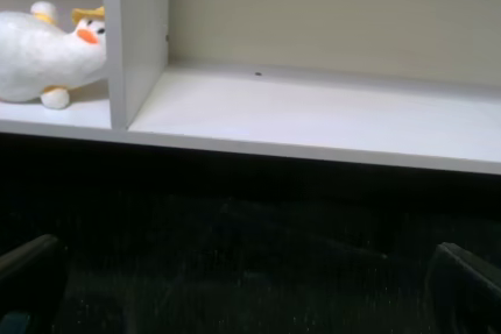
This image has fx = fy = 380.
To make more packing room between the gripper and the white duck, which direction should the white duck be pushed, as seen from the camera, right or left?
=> left
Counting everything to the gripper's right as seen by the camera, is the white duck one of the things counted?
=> no
